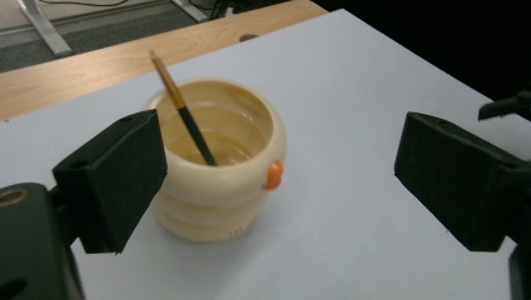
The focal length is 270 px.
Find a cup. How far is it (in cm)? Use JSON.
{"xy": [209, 201], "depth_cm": 16.3}
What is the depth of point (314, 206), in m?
0.270
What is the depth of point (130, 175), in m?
0.075
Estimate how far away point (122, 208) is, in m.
0.071
